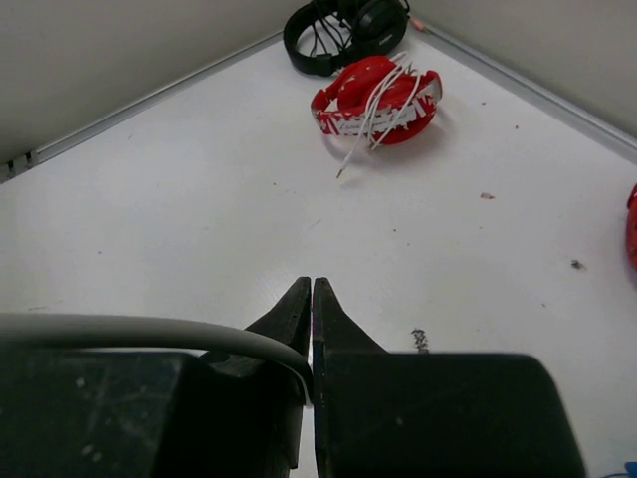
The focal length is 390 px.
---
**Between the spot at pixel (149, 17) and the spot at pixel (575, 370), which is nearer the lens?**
The spot at pixel (575, 370).

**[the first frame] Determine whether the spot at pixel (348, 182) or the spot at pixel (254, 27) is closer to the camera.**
The spot at pixel (348, 182).

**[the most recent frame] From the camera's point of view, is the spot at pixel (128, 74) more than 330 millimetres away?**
Yep.

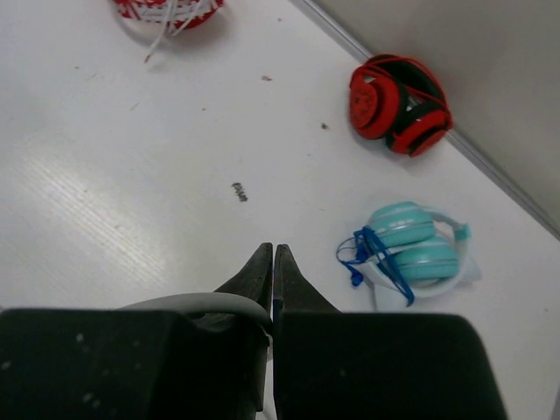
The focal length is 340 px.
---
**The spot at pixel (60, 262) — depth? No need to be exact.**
370 millimetres.

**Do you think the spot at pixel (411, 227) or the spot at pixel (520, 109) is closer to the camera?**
The spot at pixel (411, 227).

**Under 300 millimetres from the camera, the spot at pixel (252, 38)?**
Nope.

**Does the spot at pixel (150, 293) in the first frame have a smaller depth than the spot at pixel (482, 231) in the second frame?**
Yep.

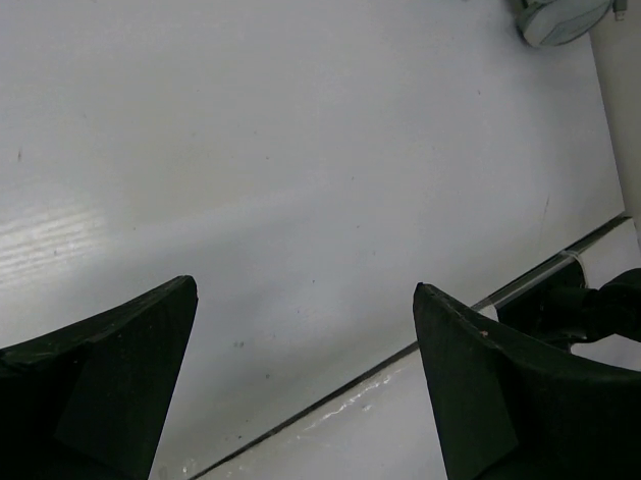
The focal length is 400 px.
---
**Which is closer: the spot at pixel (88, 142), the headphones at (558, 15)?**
The spot at pixel (88, 142).

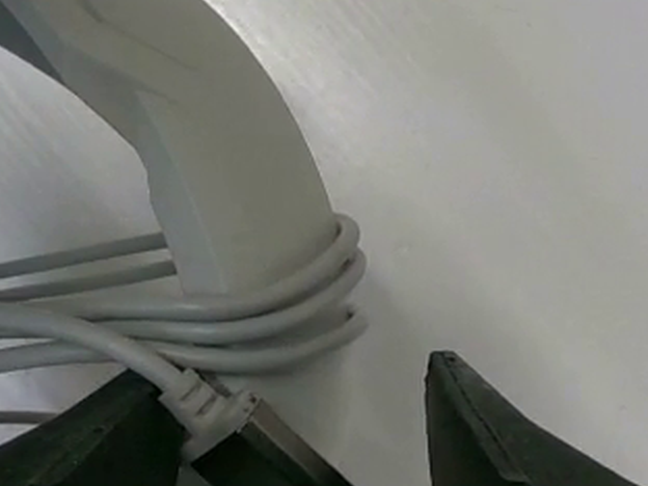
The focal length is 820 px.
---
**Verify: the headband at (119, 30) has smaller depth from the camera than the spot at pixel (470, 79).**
Yep.

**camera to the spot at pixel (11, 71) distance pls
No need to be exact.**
312 millimetres.

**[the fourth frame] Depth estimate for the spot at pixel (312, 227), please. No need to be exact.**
150 millimetres.

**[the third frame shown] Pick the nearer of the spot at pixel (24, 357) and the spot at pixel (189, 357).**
The spot at pixel (24, 357).

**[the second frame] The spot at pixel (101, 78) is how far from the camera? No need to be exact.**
436 millimetres.

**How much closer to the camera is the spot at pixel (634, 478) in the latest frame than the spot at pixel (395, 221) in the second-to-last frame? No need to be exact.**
126 millimetres.

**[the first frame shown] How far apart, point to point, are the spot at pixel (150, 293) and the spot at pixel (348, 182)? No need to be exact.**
257 millimetres.

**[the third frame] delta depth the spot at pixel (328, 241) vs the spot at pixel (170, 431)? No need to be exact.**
80 millimetres.

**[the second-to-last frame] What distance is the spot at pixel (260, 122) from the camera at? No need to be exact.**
358 millimetres.

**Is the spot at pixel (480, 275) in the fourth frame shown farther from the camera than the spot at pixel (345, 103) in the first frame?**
Nope.

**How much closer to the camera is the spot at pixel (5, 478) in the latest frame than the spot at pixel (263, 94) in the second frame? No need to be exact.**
414 millimetres.

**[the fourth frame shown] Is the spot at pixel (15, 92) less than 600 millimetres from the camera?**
Yep.

